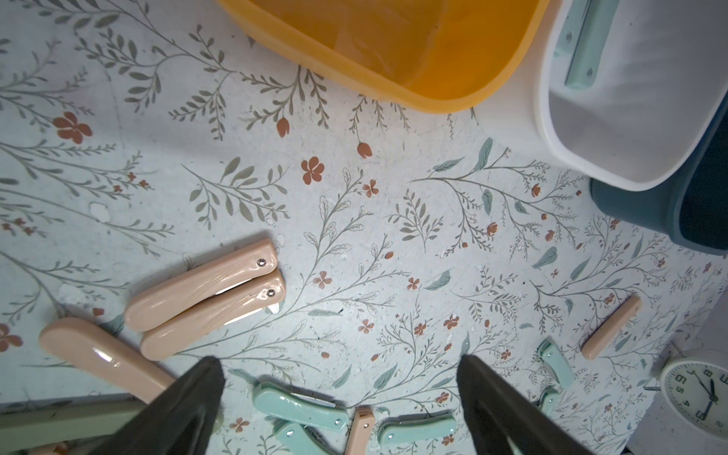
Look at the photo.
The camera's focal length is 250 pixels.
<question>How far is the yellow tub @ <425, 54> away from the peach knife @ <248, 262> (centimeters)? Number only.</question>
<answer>17.7</answer>
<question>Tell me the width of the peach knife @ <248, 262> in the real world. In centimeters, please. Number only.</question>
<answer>2.0</answer>
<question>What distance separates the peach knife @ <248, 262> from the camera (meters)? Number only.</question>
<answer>0.173</answer>
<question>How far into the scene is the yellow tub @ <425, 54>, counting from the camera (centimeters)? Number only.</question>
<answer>17.0</answer>
